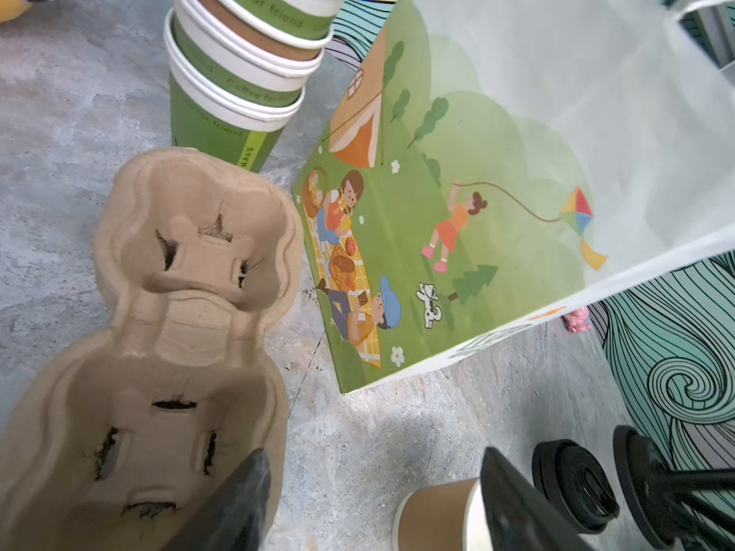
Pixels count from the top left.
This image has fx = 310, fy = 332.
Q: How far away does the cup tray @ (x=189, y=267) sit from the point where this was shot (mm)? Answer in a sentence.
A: The camera is separated from the cup tray @ (x=189, y=267) by 211 mm.
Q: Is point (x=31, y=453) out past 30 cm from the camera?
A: No
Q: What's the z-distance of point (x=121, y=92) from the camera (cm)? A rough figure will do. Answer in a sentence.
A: Point (x=121, y=92) is at a depth of 28 cm.
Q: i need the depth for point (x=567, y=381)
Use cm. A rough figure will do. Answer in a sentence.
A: In this image, the depth of point (x=567, y=381) is roughly 49 cm.
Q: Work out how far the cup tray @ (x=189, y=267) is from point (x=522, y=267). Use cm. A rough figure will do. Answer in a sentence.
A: The straight-line distance between the cup tray @ (x=189, y=267) and point (x=522, y=267) is 20 cm.
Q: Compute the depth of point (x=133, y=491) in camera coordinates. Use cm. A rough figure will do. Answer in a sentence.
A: The distance between the lens and point (x=133, y=491) is 15 cm.
